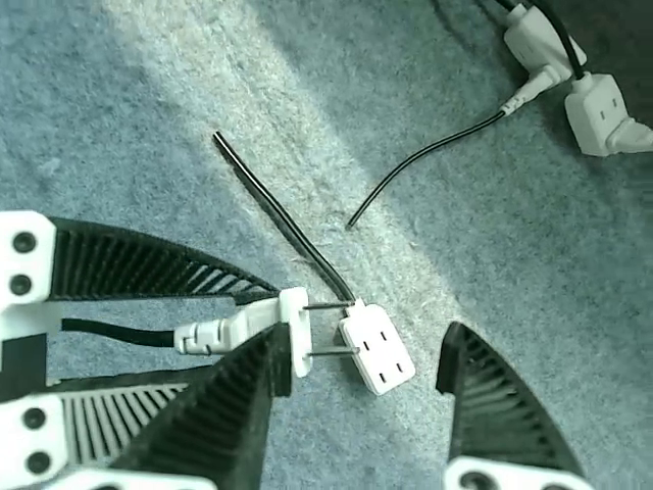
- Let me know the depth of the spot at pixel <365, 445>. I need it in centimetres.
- 29.5 cm
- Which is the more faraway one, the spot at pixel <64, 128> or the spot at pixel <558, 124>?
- the spot at pixel <558, 124>
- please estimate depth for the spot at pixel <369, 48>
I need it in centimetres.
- 29.2 cm
